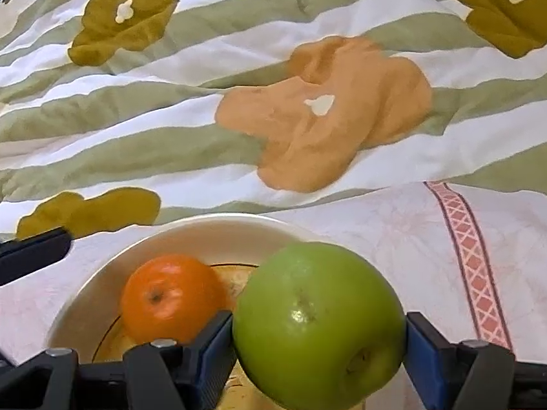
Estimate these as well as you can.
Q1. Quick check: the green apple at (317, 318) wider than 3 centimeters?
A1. yes

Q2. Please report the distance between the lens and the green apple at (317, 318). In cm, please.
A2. Approximately 11.6 centimeters.

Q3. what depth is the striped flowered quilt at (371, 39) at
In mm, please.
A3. It's about 652 millimeters away.

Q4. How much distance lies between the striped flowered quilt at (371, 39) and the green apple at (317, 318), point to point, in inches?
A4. approx 23.7 inches

